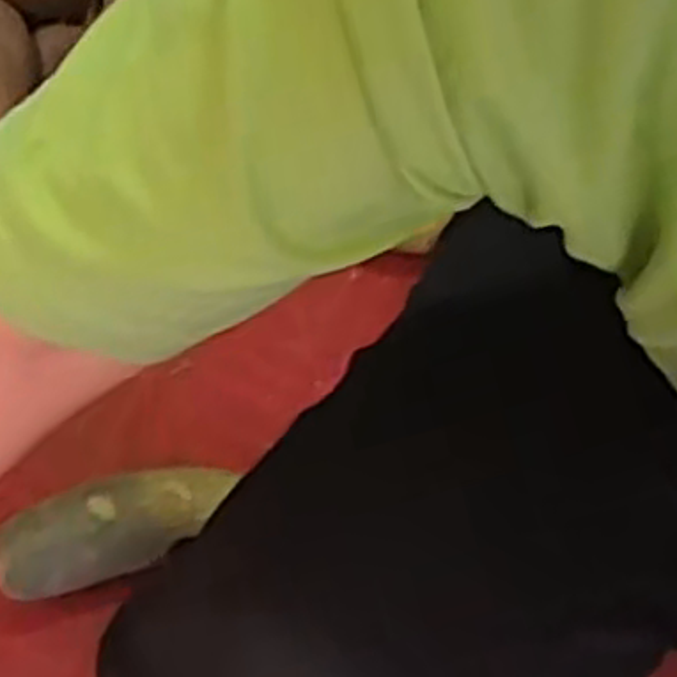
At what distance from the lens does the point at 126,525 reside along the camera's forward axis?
2.328ft

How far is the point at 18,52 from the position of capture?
78.9 cm

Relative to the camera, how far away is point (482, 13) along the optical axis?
0.700ft

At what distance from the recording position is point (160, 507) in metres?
0.716

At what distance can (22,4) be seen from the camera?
833 millimetres
